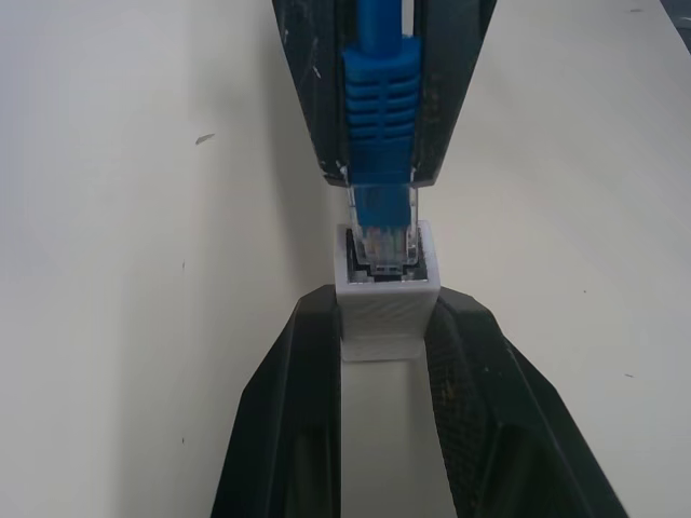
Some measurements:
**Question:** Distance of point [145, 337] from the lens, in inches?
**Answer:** 4.3 inches

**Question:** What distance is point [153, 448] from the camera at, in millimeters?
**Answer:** 96 millimeters

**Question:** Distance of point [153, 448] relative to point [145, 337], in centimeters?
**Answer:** 2.7 centimeters

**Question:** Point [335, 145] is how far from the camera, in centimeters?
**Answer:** 6.5 centimeters

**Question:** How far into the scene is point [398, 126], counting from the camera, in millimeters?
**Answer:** 62 millimeters

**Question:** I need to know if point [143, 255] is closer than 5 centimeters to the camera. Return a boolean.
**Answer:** false

